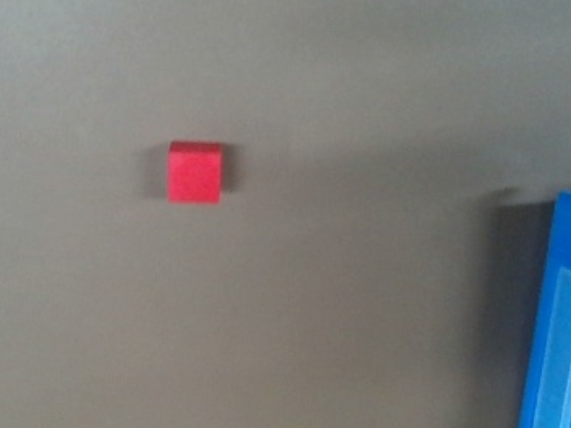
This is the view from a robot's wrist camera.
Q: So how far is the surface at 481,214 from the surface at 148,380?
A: 27.8 cm
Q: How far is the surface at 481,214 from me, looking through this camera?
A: 45.9 cm
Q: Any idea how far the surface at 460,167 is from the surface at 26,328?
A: 33.8 cm
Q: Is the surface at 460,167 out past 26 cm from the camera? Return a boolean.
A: true
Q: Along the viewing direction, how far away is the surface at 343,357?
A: 48.8 cm
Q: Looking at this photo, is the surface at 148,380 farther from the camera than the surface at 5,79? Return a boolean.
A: true
